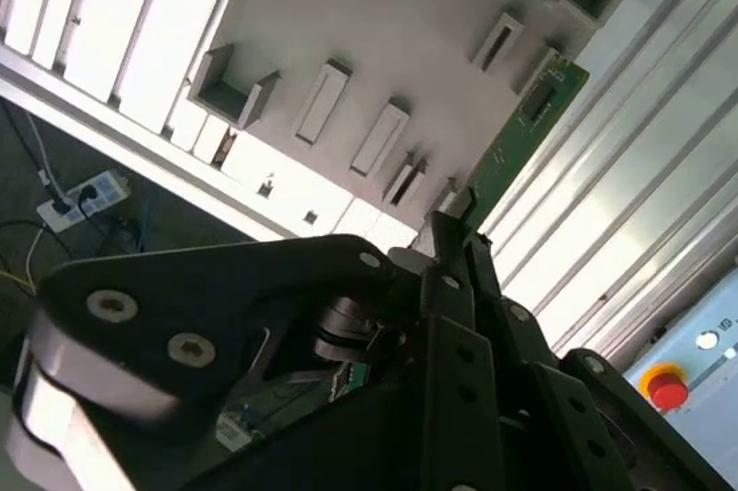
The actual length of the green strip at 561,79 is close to 0.053 metres.
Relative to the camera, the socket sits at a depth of 1.247 metres.
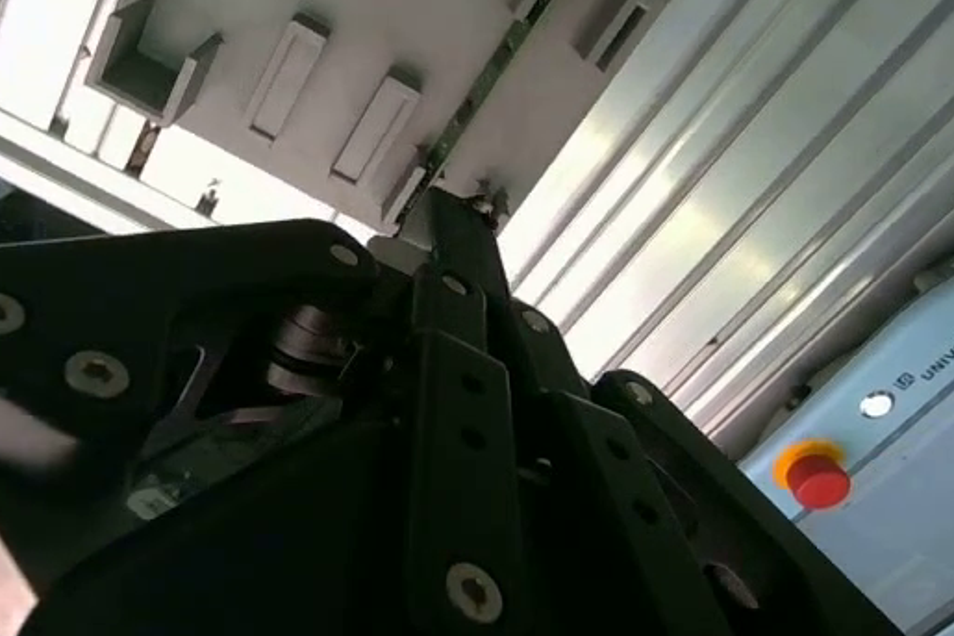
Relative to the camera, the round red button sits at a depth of 0.380 metres.
